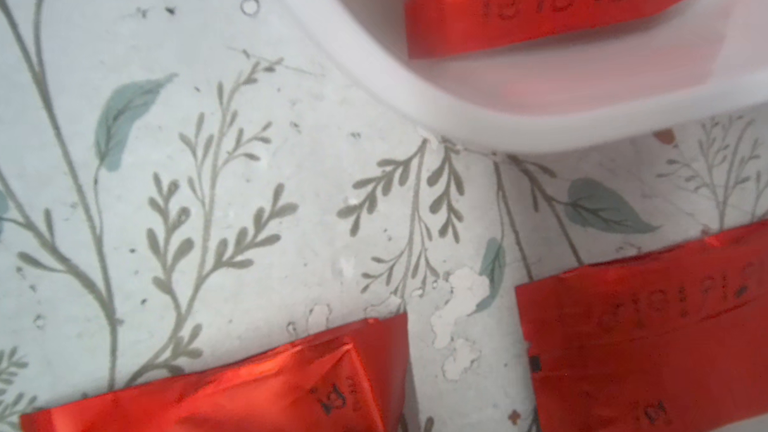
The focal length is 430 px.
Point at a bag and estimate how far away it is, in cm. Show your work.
Pixel: (682, 340)
Endpoints: (667, 249), (714, 429)
Size in the image = sqrt((714 - 667)**2 + (429 - 249)**2) = 186 px
Physical size ~ 5.0 cm
Distance from the camera = focal length * physical size / size in the image = 430 * 5.0 / 186 = 11.6 cm
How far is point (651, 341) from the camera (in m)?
0.118
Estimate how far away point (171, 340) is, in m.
0.113
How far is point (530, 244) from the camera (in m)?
0.128
